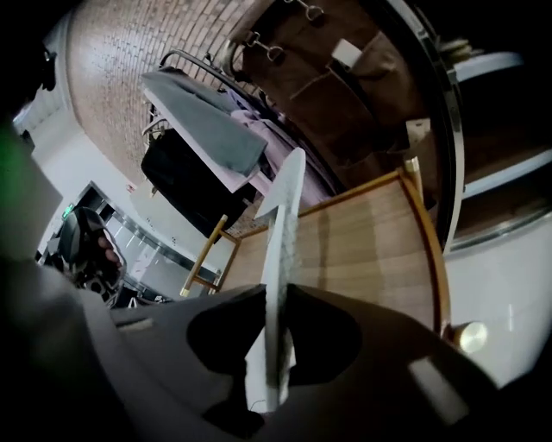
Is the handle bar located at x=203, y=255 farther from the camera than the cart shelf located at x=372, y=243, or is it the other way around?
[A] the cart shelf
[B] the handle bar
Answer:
B
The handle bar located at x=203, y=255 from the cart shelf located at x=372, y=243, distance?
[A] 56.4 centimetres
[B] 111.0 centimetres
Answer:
A
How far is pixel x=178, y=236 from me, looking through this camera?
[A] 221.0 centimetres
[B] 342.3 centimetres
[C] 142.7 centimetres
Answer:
C
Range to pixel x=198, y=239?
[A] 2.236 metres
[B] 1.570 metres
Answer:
B
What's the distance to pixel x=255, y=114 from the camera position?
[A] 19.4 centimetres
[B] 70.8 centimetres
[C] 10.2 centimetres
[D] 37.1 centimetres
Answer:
D
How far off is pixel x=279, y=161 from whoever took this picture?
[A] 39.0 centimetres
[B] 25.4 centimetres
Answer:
A
